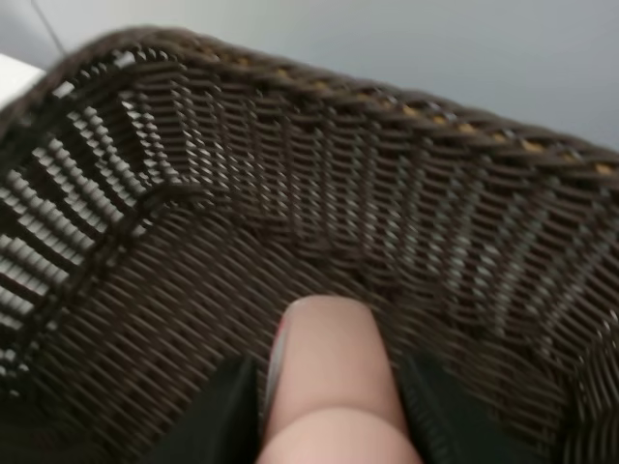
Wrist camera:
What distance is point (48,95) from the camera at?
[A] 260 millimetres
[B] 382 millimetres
[A] 260 millimetres
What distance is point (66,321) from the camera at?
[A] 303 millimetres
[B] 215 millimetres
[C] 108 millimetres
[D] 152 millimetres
[A] 303 millimetres
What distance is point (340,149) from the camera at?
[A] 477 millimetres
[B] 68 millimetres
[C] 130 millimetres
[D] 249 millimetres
[D] 249 millimetres
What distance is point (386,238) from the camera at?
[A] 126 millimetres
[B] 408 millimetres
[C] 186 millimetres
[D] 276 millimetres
[D] 276 millimetres
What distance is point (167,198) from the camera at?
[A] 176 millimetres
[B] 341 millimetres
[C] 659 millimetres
[B] 341 millimetres
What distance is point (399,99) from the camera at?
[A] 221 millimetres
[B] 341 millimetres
[A] 221 millimetres
